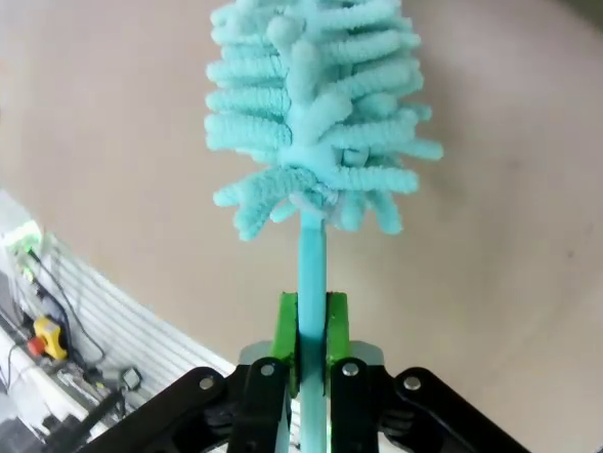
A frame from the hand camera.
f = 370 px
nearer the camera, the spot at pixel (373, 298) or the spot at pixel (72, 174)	spot at pixel (373, 298)
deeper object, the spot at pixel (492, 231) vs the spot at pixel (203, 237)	spot at pixel (203, 237)
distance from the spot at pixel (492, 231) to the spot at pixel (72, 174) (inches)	16.1
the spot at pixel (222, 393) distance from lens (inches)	3.6
